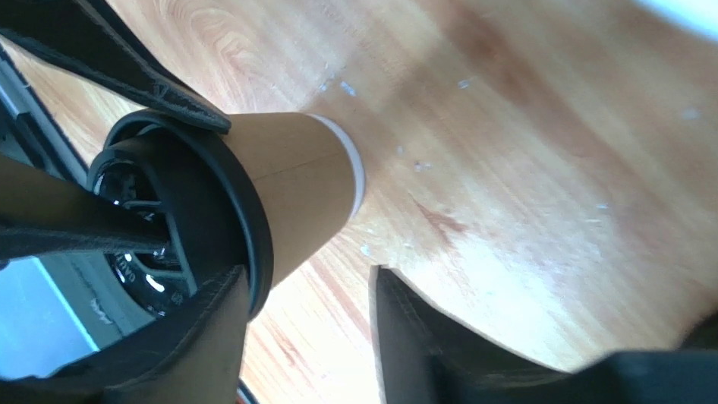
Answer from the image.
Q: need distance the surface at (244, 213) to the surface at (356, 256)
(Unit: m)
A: roughly 0.110 meters
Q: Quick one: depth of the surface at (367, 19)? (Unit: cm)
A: Depth: 21.5 centimeters.
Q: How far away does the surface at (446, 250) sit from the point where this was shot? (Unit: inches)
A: Somewhere near 8.9 inches.
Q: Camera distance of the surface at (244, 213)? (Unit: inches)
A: I'd estimate 6.0 inches.
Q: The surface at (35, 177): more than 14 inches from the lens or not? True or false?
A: False
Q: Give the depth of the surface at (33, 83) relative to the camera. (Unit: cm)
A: Roughly 37.6 centimeters.
